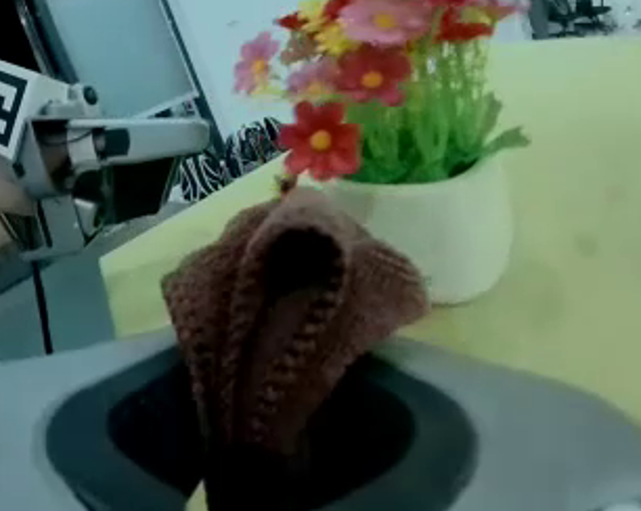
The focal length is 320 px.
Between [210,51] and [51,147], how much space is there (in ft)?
7.84

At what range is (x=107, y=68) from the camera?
176.6 cm

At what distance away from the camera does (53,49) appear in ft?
4.54

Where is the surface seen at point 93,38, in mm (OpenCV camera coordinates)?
(-1686, -1530, 1592)

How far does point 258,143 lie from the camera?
208.7 cm

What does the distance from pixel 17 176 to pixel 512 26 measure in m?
4.89

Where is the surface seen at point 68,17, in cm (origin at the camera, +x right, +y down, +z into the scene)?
(-182.9, -162.7, 140.1)

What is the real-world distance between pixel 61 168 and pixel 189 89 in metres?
2.63

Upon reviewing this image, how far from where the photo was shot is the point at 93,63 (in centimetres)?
168.2

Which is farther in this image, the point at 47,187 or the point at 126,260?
the point at 126,260

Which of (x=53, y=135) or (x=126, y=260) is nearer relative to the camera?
(x=53, y=135)

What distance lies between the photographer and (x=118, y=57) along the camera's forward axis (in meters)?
1.78

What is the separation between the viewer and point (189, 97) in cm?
228.2

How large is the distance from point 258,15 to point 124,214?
264.8cm

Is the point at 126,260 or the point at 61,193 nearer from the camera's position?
the point at 61,193

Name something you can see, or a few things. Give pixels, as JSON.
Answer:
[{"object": "folded brown knitted cloth", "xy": [277, 321]}, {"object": "small white flower pot", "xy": [445, 225]}]

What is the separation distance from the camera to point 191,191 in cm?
223.5

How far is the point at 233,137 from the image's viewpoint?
6.709ft
